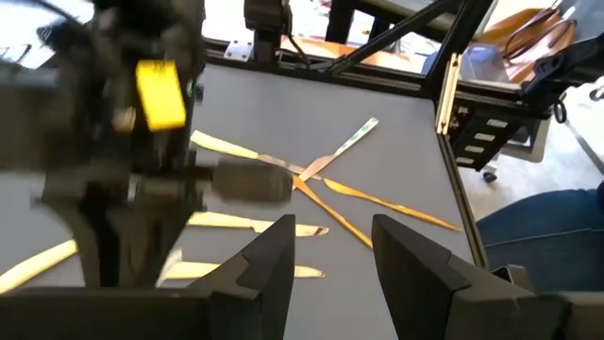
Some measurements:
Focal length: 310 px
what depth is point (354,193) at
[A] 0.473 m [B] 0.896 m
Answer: A
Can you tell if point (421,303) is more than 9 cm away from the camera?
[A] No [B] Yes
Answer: A
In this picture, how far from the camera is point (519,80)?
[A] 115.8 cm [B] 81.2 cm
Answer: A
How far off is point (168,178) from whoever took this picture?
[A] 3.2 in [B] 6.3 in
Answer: B
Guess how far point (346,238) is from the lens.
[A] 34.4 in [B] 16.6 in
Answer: B
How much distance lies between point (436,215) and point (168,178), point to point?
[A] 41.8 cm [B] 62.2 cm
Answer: A
